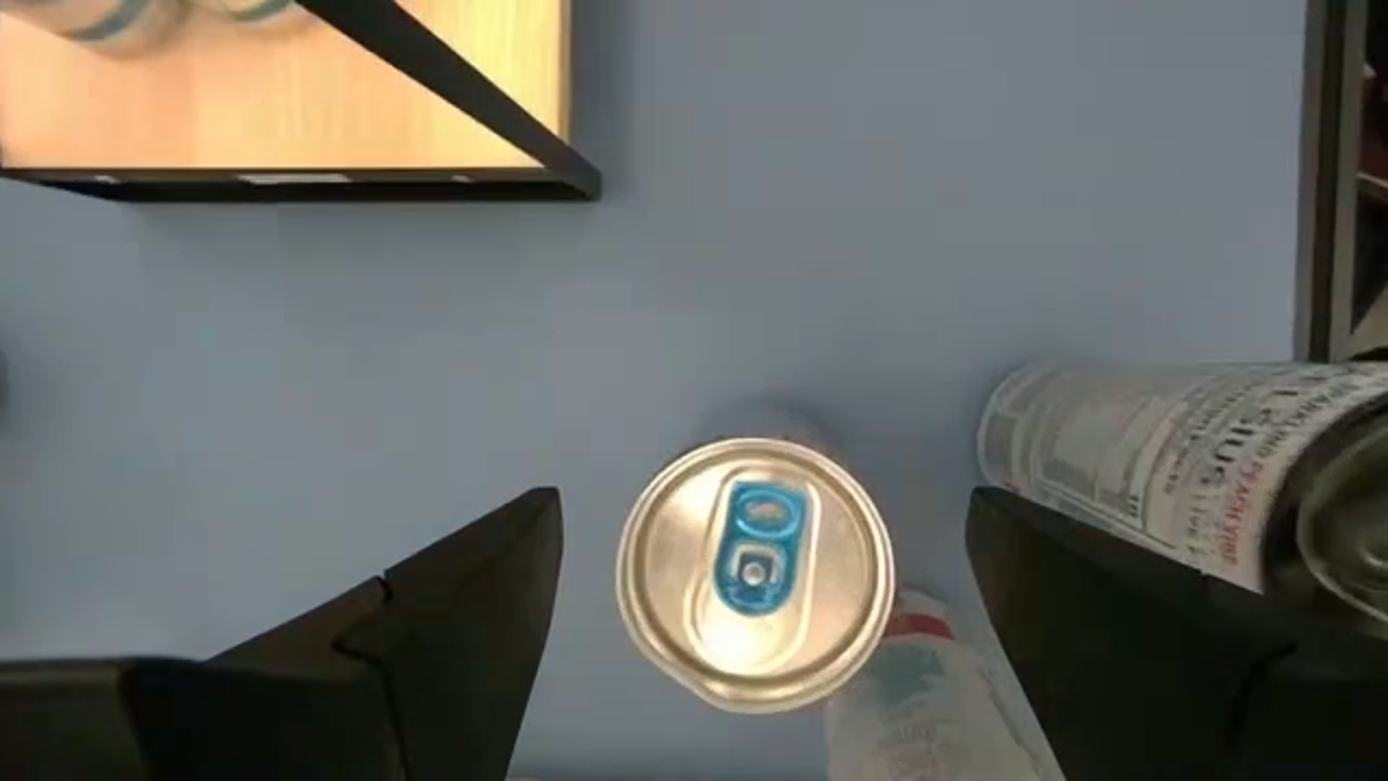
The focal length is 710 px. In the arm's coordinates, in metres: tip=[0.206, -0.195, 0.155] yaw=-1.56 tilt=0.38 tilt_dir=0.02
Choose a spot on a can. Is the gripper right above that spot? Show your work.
Can: at (753, 554)
Spot straight below the gripper: (760, 510)
Offset right in the image ~ -0.001 m
Offset up in the image ~ -0.008 m
Image right, in the arm's axes = (cos(yaw), sin(yaw)) = (cos(-1.56), sin(-1.56)) = (0.011, -1.000)
Image up, in the arm's axes = (-sin(yaw), cos(yaw)) = (1.000, 0.011)
Move = offset right * image right + offset up * image up = -0.001 * (0.011, -1.000) + (-0.008) * (1.000, 0.011) = (-0.008, 0.001) m
Target = tip + move = (0.206, -0.195) + (-0.008, 0.001) = (0.198, -0.194) m
Length of the move = sqrt((-0.008)**2 + 0.001**2) = 0.008 m
Lined up (within 0.02 m)? 0.008 < 0.02, so yes
